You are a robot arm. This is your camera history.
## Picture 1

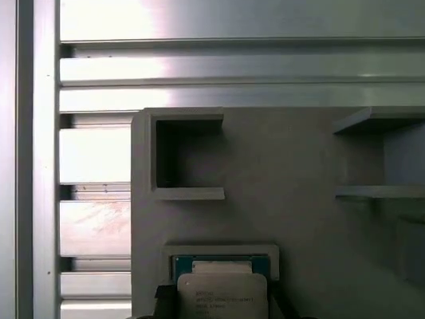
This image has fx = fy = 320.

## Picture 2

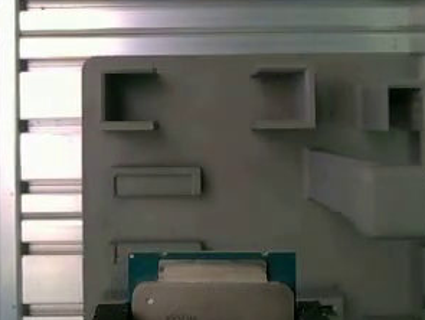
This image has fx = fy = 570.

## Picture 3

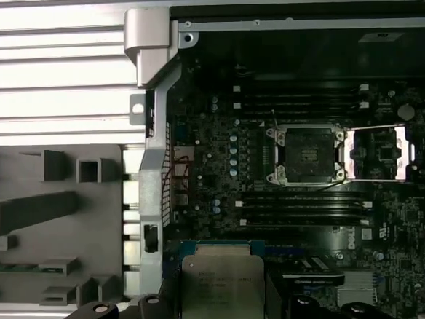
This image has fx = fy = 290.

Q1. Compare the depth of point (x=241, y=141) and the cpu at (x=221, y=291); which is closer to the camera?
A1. cpu at (x=221, y=291)

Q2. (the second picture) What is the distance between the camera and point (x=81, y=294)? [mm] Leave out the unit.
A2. 376

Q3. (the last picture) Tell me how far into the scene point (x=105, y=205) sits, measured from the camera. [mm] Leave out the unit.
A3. 371

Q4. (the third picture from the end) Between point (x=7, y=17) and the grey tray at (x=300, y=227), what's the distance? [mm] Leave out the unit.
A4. 200

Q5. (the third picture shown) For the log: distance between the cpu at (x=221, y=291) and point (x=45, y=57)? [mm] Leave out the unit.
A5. 393

